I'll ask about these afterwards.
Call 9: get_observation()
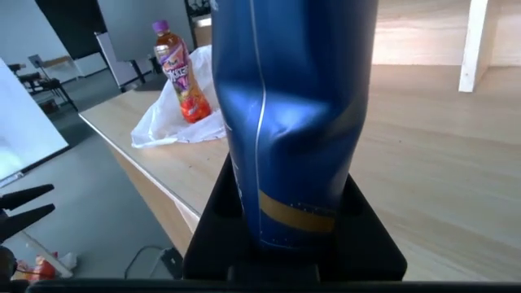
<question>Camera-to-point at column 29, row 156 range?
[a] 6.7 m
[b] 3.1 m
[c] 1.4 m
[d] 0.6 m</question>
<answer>b</answer>
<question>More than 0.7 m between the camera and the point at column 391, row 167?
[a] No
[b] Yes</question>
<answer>a</answer>
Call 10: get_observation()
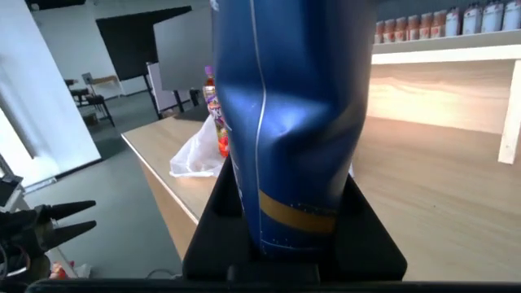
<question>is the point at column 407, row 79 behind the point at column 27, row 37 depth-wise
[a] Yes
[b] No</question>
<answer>b</answer>
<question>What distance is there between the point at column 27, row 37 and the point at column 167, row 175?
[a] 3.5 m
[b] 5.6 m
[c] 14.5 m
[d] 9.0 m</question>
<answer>a</answer>
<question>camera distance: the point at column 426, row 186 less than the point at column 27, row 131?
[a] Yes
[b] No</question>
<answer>a</answer>
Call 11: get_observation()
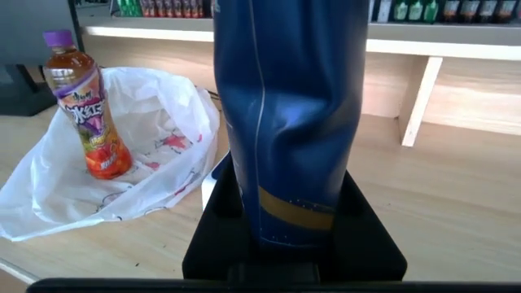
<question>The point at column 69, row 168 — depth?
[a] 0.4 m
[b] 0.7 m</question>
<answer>a</answer>
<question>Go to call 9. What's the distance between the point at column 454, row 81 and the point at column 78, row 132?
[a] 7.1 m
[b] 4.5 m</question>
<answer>b</answer>
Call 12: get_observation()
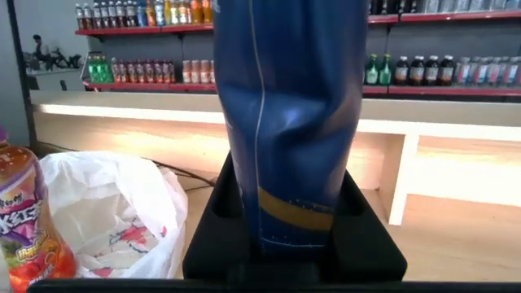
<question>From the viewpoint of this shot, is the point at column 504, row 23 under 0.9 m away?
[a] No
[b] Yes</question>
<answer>a</answer>
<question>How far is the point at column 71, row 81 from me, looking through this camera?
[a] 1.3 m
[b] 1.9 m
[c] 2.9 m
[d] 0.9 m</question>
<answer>c</answer>
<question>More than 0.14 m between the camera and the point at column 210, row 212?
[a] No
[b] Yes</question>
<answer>a</answer>
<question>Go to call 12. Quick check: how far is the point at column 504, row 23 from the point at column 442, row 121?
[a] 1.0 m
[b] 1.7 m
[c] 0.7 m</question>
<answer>b</answer>
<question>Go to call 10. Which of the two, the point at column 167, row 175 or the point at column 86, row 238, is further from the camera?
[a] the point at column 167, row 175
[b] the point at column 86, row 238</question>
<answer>b</answer>
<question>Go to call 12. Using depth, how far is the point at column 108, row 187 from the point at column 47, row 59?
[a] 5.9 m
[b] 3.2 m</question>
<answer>b</answer>
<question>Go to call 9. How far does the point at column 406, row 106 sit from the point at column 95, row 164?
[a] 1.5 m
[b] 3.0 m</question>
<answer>b</answer>
